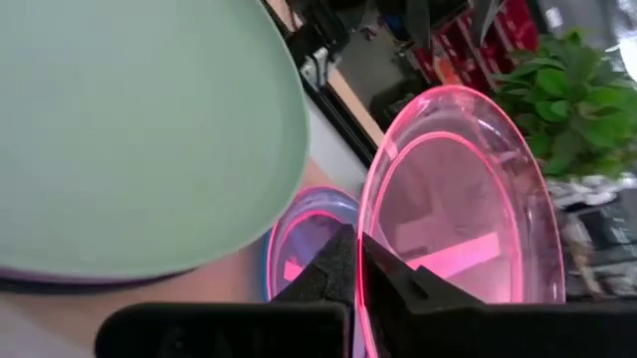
Q1. Estimate how far from the lens pixel <325, 188> is. Use a full sentence.
A1. The estimated depth of pixel <325, 188> from the camera is 0.251 meters.

Q2. Give me the range from the camera to the purple plate seen at <300, 244>. Use a full sentence.
A2. The camera depth at the purple plate seen at <300, 244> is 0.223 meters.

Q3. Can you tell how far pixel <256, 90> is from the camera? Use a full sentence.
A3. Seen from the camera, pixel <256, 90> lies at a depth of 0.201 meters.

Q4. If I'm looking through this camera, how far away is pixel <462, 140>? Use a full sentence.
A4. The depth of pixel <462, 140> is 0.167 meters.

Q5. Quick sanity check: pixel <150, 83> more than 0.3 meters out from the camera? Return a boolean.
A5. False

